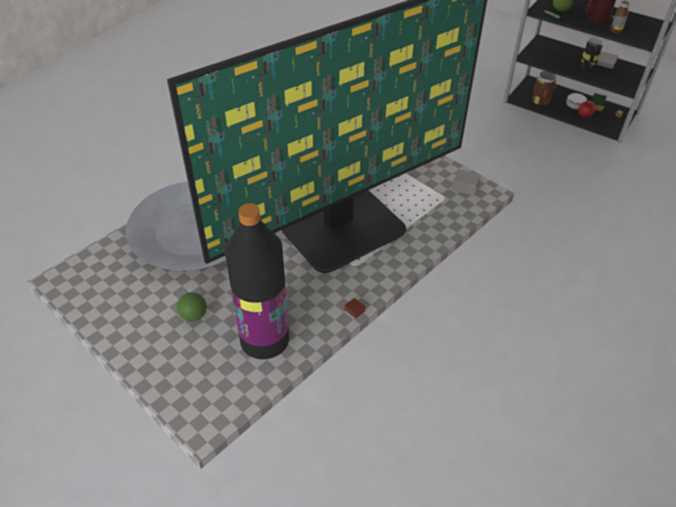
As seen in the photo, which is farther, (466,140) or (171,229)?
(466,140)

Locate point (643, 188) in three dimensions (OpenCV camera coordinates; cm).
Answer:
(123.2, -26.1, 267.8)

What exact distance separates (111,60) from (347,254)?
2.510 m

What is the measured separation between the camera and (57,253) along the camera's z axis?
2.407 metres

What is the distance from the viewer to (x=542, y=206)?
2601 mm

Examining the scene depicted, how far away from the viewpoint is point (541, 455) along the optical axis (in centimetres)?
188.6

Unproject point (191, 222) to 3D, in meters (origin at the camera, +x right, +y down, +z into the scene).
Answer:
(-0.304, -0.064, 1.375)

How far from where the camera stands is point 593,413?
1978 millimetres

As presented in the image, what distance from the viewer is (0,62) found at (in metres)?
3.079

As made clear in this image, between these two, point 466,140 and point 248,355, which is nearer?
point 248,355

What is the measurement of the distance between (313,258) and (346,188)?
0.501ft

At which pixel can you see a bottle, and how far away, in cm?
(258, 286), 100.8 cm

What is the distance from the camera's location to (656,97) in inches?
123.13

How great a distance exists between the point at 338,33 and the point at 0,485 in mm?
1553

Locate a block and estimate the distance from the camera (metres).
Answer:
[355, 308], 1.211 metres

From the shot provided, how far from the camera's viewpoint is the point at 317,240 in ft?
4.364

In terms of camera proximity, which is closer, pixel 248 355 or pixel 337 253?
pixel 248 355

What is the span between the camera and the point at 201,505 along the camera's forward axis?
1.779 metres

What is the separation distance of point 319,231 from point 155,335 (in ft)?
1.253
